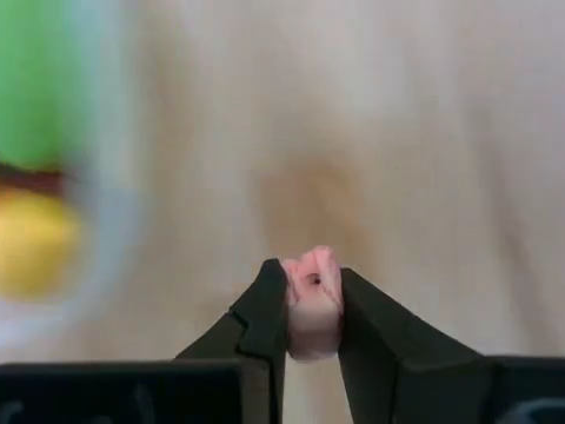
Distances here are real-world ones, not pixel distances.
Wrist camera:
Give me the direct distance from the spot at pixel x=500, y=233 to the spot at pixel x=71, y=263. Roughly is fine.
Roughly 18 centimetres.

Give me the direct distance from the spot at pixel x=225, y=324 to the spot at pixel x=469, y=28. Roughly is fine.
Roughly 16 centimetres.

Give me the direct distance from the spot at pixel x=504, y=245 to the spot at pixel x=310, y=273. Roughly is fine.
Roughly 11 centimetres.

